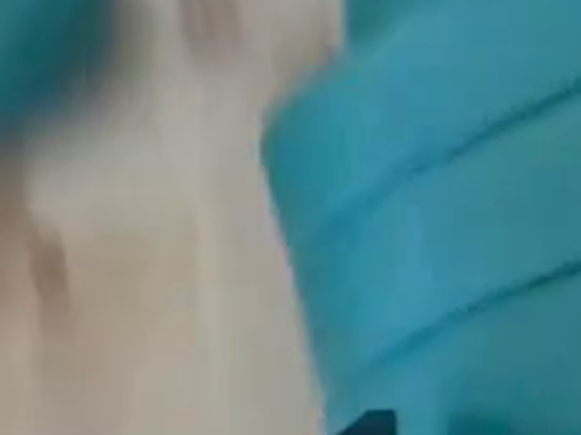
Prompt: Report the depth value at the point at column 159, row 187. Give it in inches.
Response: Approximately 9 inches.

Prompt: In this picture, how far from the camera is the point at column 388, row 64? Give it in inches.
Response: I'd estimate 5 inches.

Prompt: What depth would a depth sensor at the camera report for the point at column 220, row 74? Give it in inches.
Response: Roughly 10 inches from the viewpoint.

